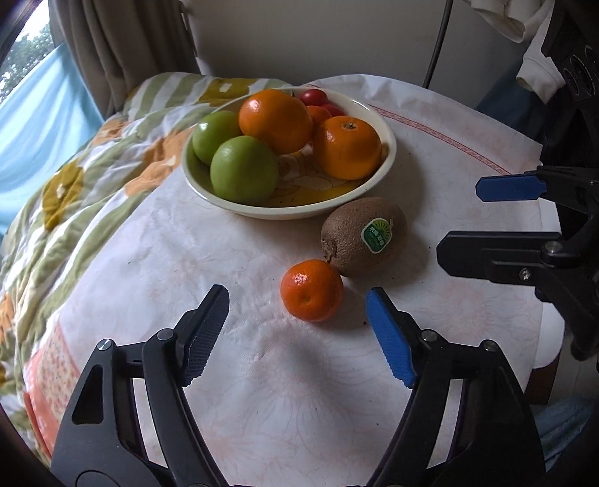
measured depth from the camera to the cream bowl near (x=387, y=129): 0.192 meters
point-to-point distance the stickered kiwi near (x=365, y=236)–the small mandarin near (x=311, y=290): 0.043 meters
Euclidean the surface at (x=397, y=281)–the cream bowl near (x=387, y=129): 0.139 meters
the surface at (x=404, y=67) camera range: 0.564 meters
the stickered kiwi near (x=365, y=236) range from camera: 0.129 meters
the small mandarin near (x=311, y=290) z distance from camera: 0.120 meters
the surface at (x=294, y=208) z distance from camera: 0.145 meters
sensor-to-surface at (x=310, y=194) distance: 0.188 meters
